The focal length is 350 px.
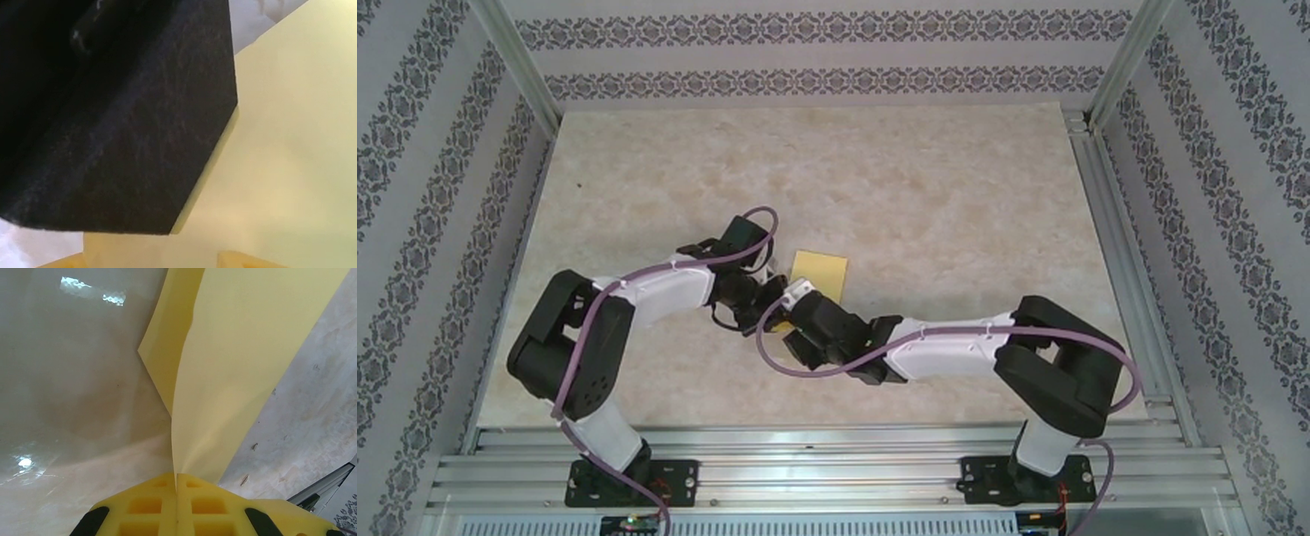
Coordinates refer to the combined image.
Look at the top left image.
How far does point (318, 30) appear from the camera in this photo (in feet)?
0.548

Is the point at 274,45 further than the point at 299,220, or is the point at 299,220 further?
the point at 274,45

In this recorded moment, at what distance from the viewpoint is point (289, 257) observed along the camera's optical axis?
136mm

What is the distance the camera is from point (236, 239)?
0.137 metres

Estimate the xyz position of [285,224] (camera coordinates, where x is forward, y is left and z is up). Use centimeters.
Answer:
(14.0, -4.2, -3.6)

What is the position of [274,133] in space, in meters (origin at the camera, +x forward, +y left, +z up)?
(0.151, -0.041, 0.000)

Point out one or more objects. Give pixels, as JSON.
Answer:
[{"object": "black housing", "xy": [97, 98]}]

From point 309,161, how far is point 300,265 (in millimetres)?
42

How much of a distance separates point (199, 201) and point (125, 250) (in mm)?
35

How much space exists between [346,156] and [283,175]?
0.096ft

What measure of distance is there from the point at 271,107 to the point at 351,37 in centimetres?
5.5

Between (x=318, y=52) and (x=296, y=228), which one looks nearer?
(x=296, y=228)

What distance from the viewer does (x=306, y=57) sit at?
0.162m

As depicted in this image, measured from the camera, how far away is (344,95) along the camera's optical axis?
0.519 feet

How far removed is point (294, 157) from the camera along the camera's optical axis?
0.485 ft

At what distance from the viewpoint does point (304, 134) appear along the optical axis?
0.151 meters

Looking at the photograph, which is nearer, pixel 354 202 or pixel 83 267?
pixel 83 267

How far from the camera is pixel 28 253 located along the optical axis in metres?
0.129
